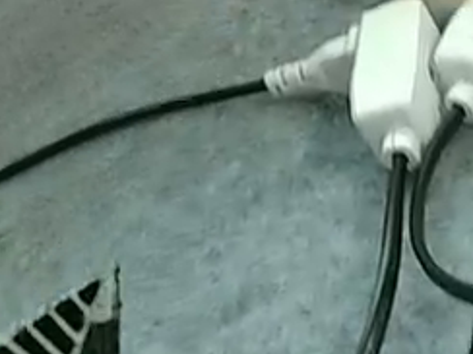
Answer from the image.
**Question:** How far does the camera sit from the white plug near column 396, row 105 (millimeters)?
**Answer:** 249 millimeters

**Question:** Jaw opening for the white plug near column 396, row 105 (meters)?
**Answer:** 0.023 meters

